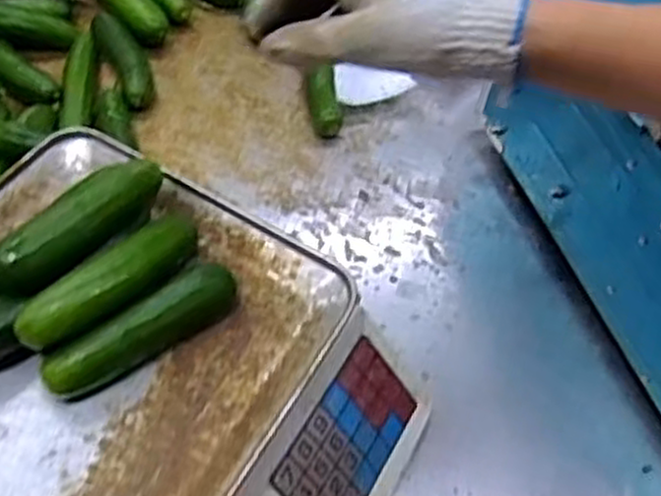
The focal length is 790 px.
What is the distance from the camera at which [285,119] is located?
0.736m

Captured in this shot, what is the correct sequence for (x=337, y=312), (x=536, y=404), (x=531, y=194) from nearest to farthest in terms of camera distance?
(x=337, y=312) < (x=536, y=404) < (x=531, y=194)

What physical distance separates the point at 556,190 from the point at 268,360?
29.5 cm

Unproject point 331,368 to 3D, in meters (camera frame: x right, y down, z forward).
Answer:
(0.000, 0.074, 0.499)

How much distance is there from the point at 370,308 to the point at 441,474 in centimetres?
13.6

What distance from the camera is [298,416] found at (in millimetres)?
477

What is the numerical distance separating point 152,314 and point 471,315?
0.921ft

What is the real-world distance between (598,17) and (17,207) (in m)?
0.373

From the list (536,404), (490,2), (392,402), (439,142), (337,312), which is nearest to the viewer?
(490,2)

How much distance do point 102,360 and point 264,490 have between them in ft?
0.380

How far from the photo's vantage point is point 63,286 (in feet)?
1.424

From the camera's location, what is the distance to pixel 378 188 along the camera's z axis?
694 millimetres

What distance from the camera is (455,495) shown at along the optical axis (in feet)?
1.782

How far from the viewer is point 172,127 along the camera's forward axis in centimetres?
71.8

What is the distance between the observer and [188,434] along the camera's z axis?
1.437ft

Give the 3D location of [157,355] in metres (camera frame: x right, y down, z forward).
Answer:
(-0.101, 0.062, 0.464)

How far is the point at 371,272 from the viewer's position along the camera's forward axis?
0.644 m

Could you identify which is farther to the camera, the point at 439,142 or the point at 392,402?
the point at 439,142

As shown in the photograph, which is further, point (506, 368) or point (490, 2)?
point (506, 368)

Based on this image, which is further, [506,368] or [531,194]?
[531,194]

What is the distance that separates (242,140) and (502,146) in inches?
9.31

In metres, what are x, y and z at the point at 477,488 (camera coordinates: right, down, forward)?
(0.098, 0.160, 0.547)

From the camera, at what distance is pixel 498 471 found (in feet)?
1.823
